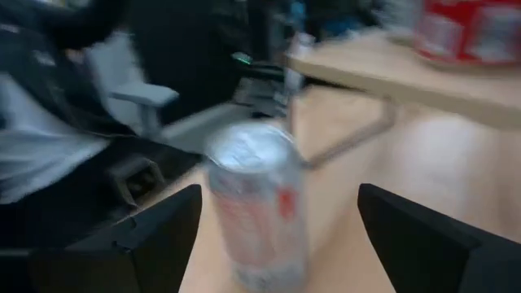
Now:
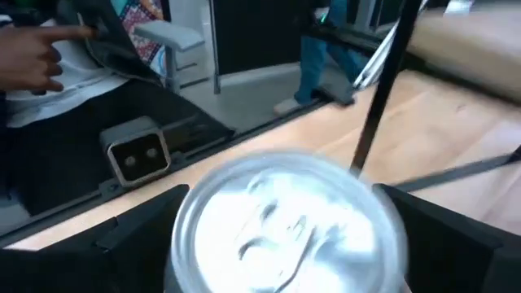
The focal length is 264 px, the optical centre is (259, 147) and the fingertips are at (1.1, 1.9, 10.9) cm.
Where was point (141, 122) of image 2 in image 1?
[138, 159]
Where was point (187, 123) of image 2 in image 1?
[169, 155]
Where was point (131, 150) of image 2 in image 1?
[135, 181]
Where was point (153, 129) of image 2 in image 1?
[149, 162]
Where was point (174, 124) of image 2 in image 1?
[160, 158]
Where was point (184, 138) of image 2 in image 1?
[169, 167]
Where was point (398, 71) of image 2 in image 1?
[303, 87]
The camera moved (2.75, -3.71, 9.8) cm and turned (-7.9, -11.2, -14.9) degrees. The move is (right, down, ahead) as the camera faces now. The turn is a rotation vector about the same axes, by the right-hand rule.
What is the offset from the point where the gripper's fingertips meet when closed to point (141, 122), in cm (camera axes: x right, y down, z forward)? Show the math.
Same point in image 1: (138, 159)
Lens distortion: small
With the camera's turn undone = (138, 159) rotated by (7.9, 11.2, 14.9) degrees = (200, 100)
Shift in x = 200 - 141 = 59 px
Pixels from centre = 200 - 259 = -59 px
Depth = (focal length × move right - pixels from centre × move ahead) / shift = (264 × 2.75 - (-59) × 9.8) / 59 = (726 - (-578.2)) / 59 = 1304.2 / 59 = 22.1 cm
Right of the camera = (x - centre x) × depth / focal length = (141 - 259) × 22.1 / 264 = -9.9 cm
Down from the camera = (y - centre y) × depth / focal length = (122 - 147) × 22.1 / 264 = -2.1 cm
From the fingertips = (right, down, depth) - fingertips = (-9.9, -2.1, 22.1) - (1.1, 1.9, 10.9) = (-11.0, -4.0, 11.2) cm
Would closing now pinch that exact spot? no
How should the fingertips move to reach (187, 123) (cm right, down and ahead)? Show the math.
Same point in image 1: (169, 155)
Lens distortion: small
With the camera's turn undone = (169, 155) rotated by (7.9, 11.2, 14.9) degrees = (228, 103)
Shift in x = 228 - 187 = 41 px
Pixels from centre = 228 - 259 = -31 px
Depth = (focal length × move right - pixels from centre × move ahead) / shift = (264 × 2.75 - (-31) × 9.8) / 41 = (726 - (-303.8)) / 41 = 1029.8 / 41 = 25.1 cm
Right of the camera = (x - centre x) × depth / focal length = (187 - 259) × 25.1 / 264 = -6.8 cm
Down from the camera = (y - centre y) × depth / focal length = (123 - 147) × 25.1 / 264 = -2.3 cm
From the fingertips = (right, down, depth) - fingertips = (-6.8, -2.3, 25.1) - (1.1, 1.9, 10.9) = (-7.9, -4.2, 14.2) cm
Would closing now pinch that exact spot? no
